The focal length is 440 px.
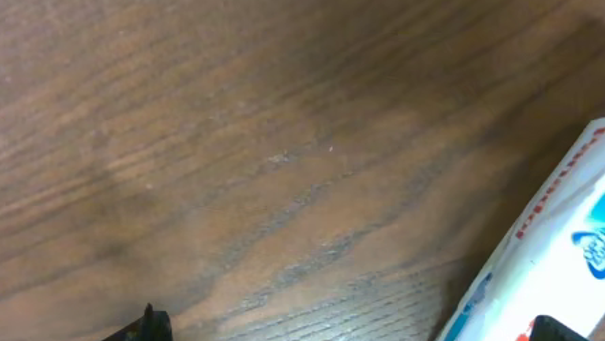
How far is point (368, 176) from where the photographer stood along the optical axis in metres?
0.186

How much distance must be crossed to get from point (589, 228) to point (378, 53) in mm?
106

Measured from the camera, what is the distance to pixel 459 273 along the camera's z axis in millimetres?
177

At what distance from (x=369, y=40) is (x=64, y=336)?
200 millimetres

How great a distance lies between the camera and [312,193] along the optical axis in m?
0.192

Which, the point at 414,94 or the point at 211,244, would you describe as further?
the point at 211,244

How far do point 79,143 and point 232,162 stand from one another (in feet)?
0.250

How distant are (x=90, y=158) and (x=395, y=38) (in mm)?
150

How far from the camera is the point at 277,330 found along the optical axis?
0.197 m

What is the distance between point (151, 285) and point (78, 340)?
0.048 metres

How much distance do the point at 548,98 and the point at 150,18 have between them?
17.6cm

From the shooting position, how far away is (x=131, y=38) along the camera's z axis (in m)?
0.213

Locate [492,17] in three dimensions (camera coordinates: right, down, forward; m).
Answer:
(0.077, -0.062, 0.173)

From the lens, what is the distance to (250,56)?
0.652 feet

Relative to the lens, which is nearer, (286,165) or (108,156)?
(286,165)

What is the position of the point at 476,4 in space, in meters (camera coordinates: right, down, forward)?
(0.071, -0.067, 0.175)

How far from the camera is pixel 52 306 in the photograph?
0.737ft

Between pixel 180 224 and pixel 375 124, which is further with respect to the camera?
pixel 180 224

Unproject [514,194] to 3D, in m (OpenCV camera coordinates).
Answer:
(0.086, 0.010, 0.171)

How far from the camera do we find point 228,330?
7.99 inches

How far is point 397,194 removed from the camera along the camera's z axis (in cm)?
18.3
